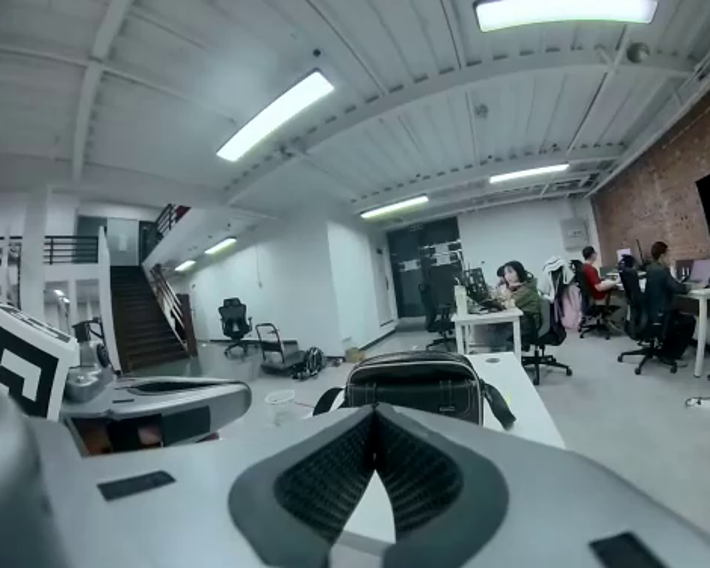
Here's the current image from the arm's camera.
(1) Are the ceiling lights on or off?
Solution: They are on
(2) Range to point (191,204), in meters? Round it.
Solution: 2.7
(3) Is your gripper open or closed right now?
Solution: Its tips look closed together
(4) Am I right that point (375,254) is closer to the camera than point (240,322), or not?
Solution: Nope
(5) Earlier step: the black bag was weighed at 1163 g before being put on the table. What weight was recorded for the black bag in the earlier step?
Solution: 1163 g
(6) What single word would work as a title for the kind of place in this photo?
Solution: Office
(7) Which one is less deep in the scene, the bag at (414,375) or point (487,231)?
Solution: bag at (414,375)
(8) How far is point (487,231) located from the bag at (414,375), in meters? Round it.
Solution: 4.8
